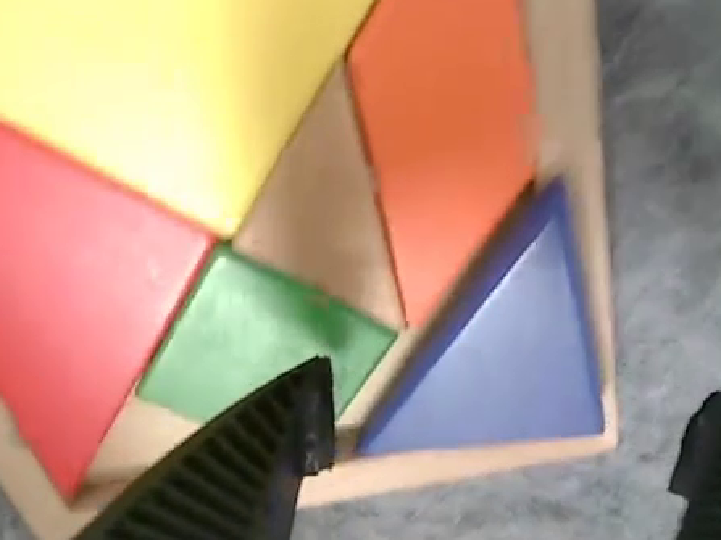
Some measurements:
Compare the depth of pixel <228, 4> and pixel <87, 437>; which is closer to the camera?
Pixel <228, 4>.
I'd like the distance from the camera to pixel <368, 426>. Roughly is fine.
6 in.
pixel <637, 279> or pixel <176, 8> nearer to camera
Pixel <176, 8>.
